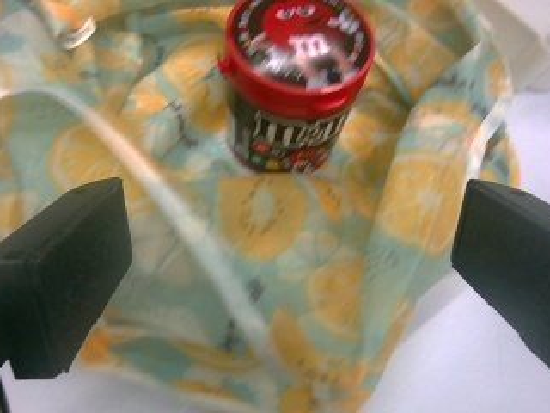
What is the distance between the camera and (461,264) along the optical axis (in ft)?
0.296

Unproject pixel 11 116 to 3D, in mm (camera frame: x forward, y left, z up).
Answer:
(143, 103, 35)

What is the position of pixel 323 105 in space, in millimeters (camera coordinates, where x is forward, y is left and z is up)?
(152, -20, 41)

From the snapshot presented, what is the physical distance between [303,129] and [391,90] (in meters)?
0.088

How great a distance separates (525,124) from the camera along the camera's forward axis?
0.252 metres

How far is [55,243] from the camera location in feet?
0.213

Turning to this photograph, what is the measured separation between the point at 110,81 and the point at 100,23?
3.2 centimetres

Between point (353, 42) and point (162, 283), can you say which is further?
point (353, 42)

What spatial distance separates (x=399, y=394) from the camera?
17.4cm

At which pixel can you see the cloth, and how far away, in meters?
[262,224], 0.172 meters

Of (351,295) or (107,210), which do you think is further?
(351,295)

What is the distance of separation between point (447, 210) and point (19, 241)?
0.153 m

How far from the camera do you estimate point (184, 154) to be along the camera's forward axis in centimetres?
20.3

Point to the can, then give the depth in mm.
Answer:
[294,85], 146 mm

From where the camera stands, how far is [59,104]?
140 mm

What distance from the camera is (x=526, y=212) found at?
73mm

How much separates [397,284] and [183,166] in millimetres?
123

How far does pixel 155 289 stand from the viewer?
133 millimetres

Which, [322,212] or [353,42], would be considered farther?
[322,212]
